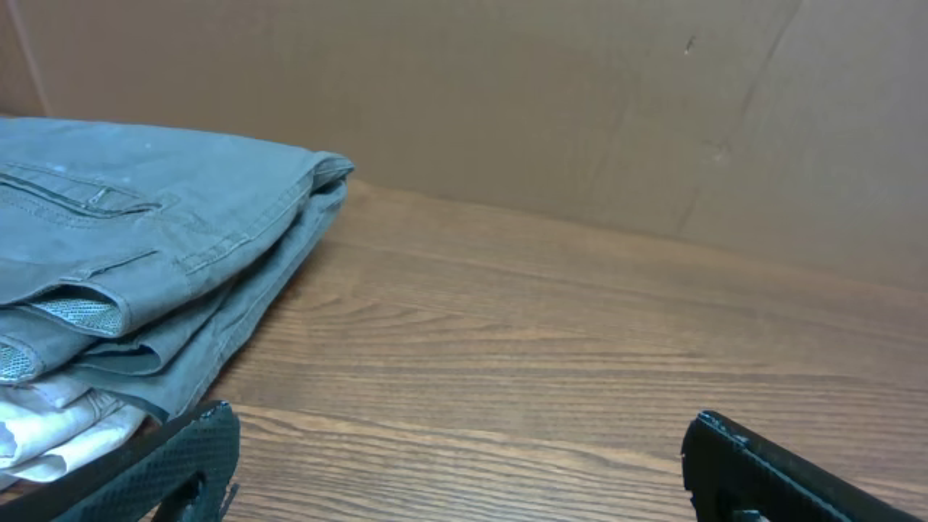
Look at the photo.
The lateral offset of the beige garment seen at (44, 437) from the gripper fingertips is 197mm to the left.
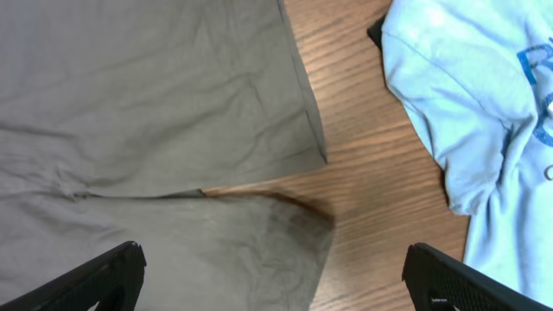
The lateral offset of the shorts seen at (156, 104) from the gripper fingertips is 131mm to the left.
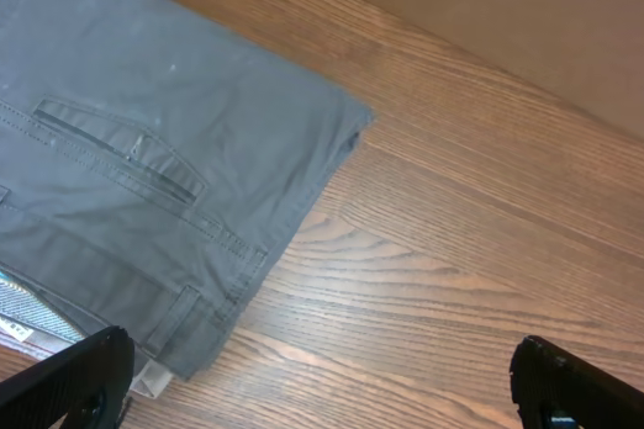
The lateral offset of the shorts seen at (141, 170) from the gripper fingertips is 135mm to the left.
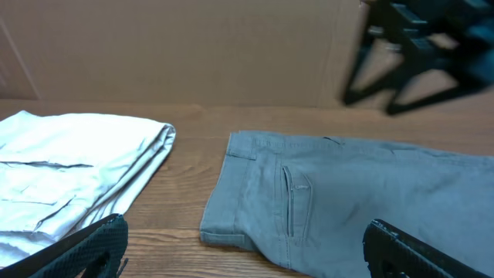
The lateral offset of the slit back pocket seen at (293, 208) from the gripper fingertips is 54mm to the right.
